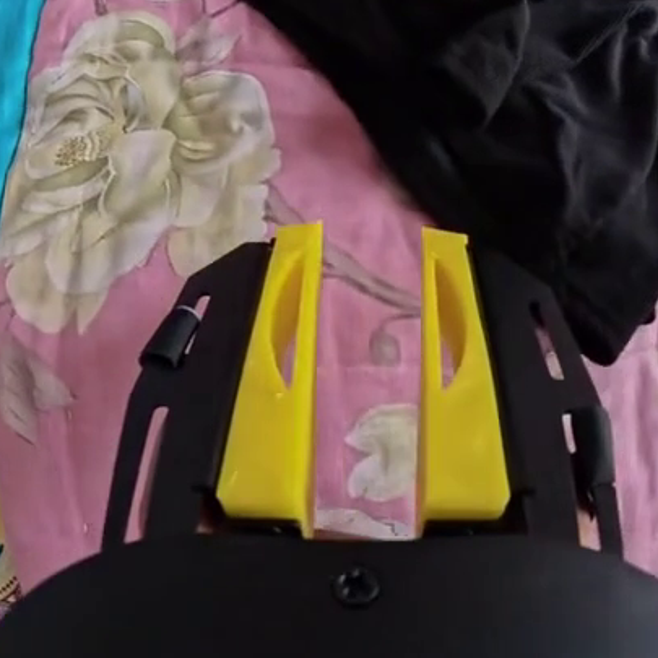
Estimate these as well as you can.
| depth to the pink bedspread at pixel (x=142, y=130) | 215 millimeters |
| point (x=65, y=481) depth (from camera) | 188 millimeters |
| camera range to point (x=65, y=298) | 194 millimeters |
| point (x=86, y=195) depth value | 204 millimeters |
